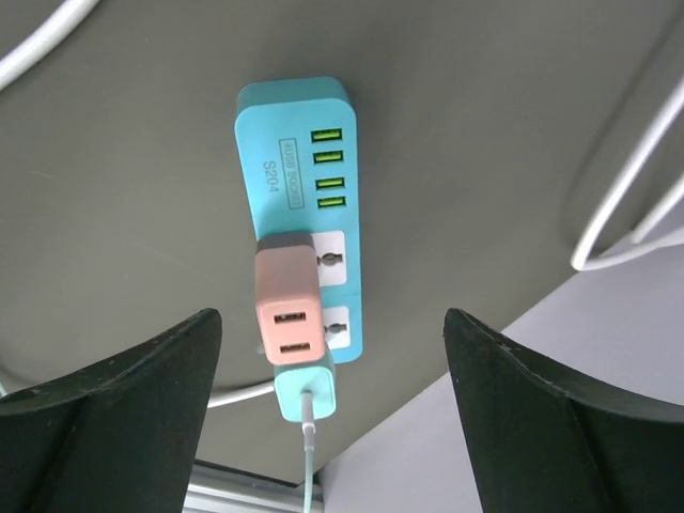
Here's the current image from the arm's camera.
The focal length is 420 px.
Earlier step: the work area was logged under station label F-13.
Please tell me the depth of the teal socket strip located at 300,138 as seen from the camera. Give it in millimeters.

170

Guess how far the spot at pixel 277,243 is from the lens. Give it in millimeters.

187

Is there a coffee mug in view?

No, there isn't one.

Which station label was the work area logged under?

The work area was logged under station label F-13.

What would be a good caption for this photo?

A robot gripper hovers over chargers and a power strip on a grey surface.

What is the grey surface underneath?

The grey surface is under the blue power strip and the white cables.

